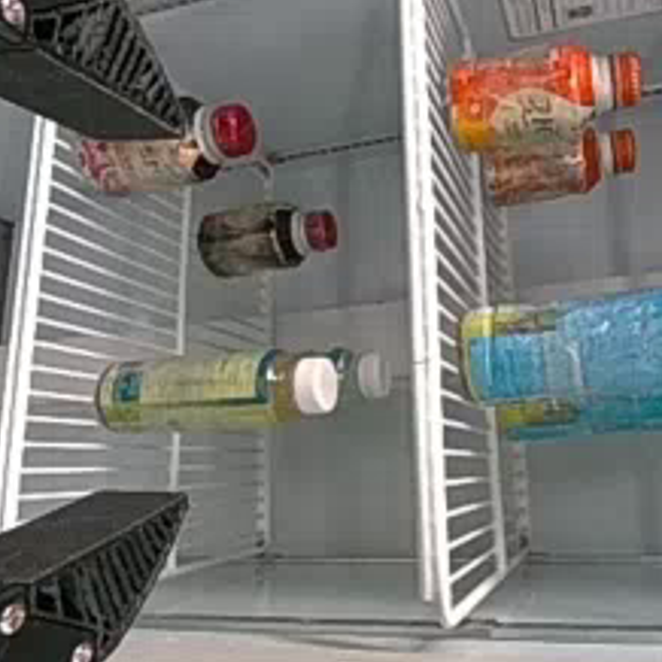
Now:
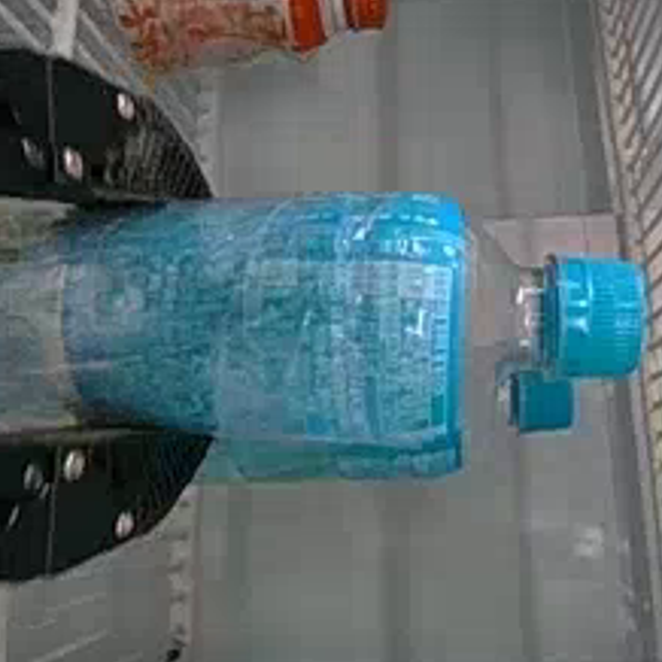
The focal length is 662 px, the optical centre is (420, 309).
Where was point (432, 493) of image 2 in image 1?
out of view
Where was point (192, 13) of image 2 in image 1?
[530, 180]
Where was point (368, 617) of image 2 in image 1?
[633, 525]
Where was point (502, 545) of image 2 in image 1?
out of view
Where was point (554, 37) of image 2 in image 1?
out of view
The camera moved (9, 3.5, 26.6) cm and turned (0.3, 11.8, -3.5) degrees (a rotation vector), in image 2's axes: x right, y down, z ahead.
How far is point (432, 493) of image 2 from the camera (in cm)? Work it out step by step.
Same point in image 1: out of view, so can't triangulate
Depth by eye ≈ 41.4 cm
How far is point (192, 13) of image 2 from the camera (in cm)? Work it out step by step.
Same point in image 1: (530, 180)
Lens distortion: small
Without the rotation = (530, 180) rotated by (-0.3, -11.8, 3.5) degrees = (400, 188)
Disparity in x = 400 - 192 = 208 px
Pixels from centre = 400 - 420 = -20 px
Depth = (focal length * move right - pixels from centre * move ahead) / disparity = (662 * 9 - (-20) * 26.6) / 208 = (5958 - (-532)) / 208 = 6490 / 208 = 31.2 cm
